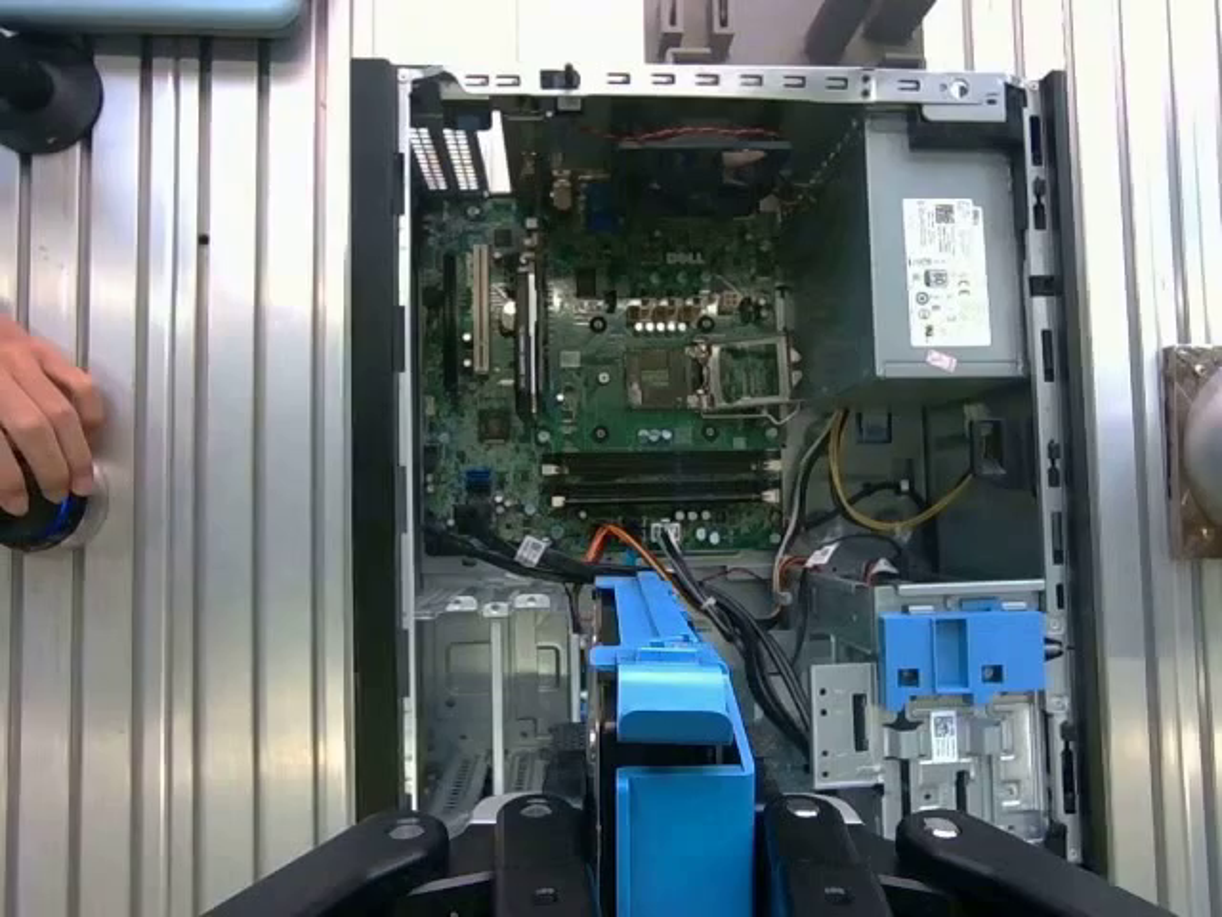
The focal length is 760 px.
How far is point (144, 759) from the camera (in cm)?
49.9
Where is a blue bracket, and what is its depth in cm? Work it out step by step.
Pixel: (978, 650)
Endpoints: (880, 659), (1042, 647)
Span in the image = √((1042 − 880)² + (659 − 647)²) = 162 px
Real span ≈ 8.3 cm
Distance = focal length × real span ÷ span in the image = 760 × 8.3 ÷ 162 = 38.9 cm
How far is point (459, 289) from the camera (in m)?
0.511
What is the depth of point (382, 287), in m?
0.354
